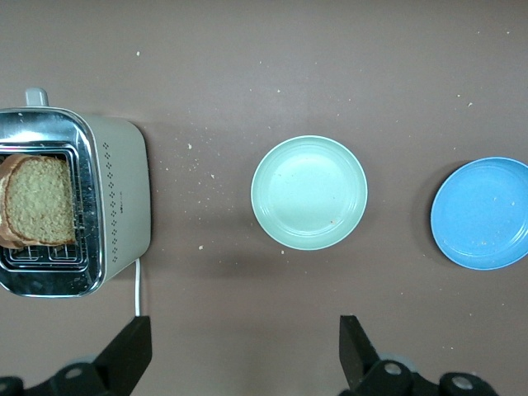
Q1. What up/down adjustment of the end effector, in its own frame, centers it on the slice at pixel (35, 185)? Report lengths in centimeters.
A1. In the gripper's frame, the vertical correction needed to align with the slice at pixel (35, 185) is 6.3 cm up.

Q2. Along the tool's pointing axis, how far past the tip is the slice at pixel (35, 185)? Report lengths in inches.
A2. Approximately 8.2 in.

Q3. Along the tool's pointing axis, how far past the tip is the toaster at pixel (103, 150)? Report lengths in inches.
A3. Approximately 10.2 in.

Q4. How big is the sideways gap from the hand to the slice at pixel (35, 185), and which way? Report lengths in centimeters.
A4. Roughly 25.7 cm left for the slice at pixel (35, 185).

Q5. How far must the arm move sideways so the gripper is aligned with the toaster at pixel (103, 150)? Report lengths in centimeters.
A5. That's 20.2 cm left.

